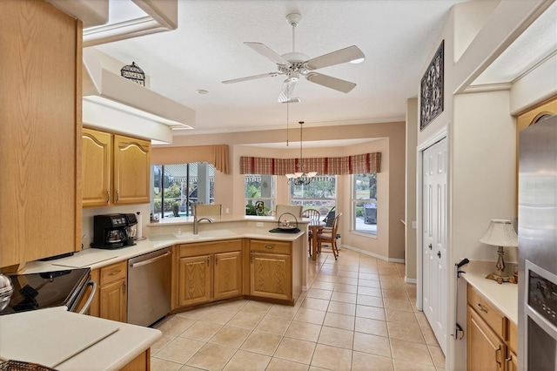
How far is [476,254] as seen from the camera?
6.61ft

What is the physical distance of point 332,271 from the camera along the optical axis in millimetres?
4832

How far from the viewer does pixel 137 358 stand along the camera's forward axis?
1156 mm

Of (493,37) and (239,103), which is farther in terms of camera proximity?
(239,103)

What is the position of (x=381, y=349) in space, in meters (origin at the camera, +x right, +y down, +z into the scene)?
(0.93, 1.48, 2.48)

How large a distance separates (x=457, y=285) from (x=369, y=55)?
2.26 m

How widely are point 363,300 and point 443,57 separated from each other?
9.43 feet

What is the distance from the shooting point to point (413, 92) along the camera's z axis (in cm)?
395

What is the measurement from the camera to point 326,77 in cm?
233

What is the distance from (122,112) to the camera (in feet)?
8.89

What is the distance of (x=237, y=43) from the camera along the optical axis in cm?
261

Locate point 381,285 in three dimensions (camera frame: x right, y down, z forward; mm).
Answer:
(1546, 1494, 4125)

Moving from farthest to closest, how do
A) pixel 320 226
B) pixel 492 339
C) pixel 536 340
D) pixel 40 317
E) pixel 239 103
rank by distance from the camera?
pixel 320 226
pixel 239 103
pixel 492 339
pixel 40 317
pixel 536 340

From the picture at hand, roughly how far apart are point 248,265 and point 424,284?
2.07 metres

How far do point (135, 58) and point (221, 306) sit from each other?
9.76ft

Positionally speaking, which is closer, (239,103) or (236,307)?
(236,307)

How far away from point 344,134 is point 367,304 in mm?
3367

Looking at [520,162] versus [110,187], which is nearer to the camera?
[520,162]

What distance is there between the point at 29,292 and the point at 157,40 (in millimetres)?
2202

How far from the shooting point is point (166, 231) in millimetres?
3498

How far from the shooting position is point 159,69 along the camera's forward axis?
10.5ft

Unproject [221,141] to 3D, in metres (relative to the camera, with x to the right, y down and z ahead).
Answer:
(-1.35, -1.04, 6.49)

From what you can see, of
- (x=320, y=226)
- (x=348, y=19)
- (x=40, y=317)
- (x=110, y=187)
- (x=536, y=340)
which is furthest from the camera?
(x=320, y=226)
